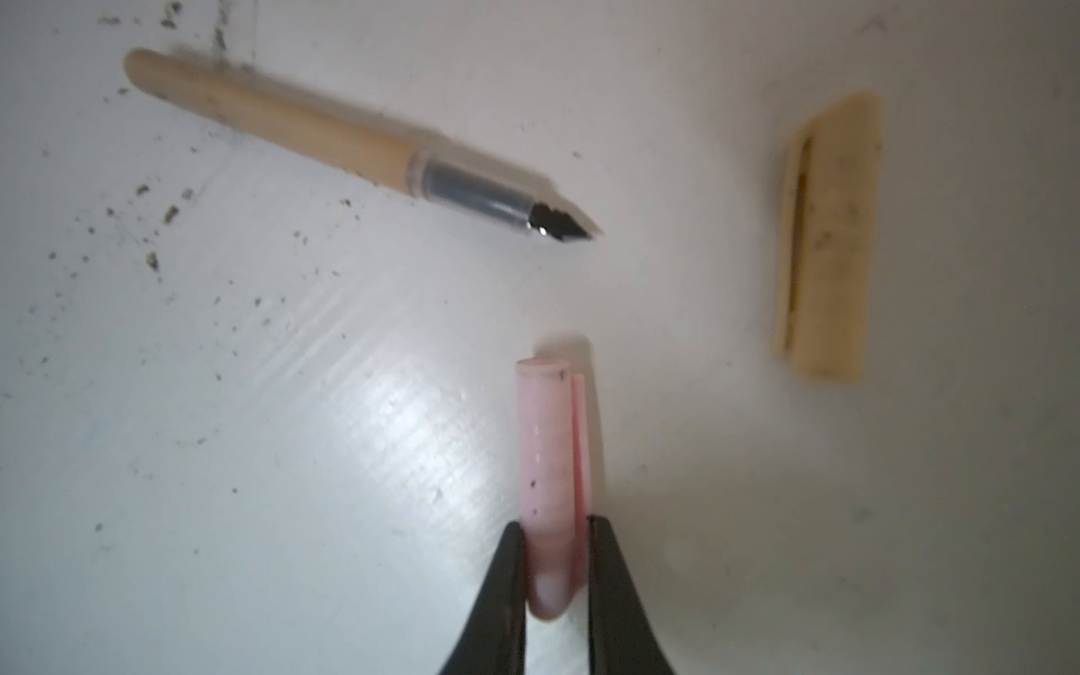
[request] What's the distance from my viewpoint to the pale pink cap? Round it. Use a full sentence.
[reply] The camera is separated from the pale pink cap by 0.09 metres.
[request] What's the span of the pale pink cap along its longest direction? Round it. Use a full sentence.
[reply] Based on the photo, the length of the pale pink cap is estimated at 0.06 metres.
